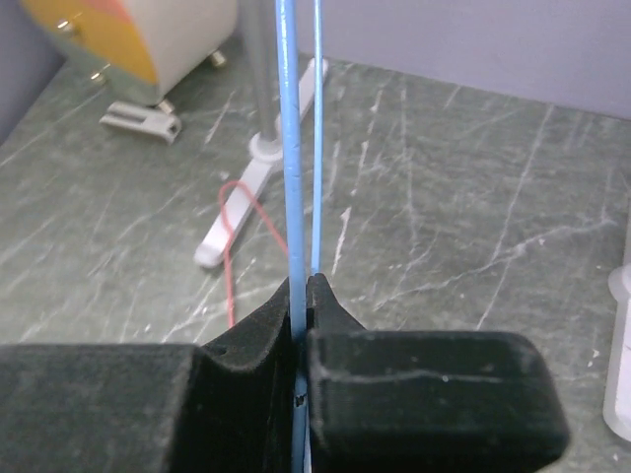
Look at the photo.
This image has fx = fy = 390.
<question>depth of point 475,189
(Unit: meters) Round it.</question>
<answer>0.54 m or so.</answer>
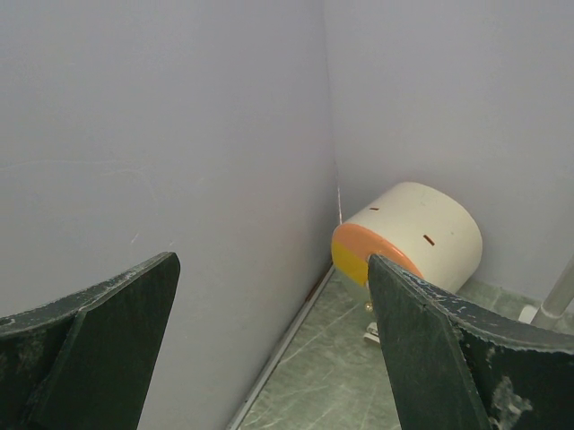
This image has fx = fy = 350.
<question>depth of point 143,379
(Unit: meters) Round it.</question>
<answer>0.12 m or so.</answer>
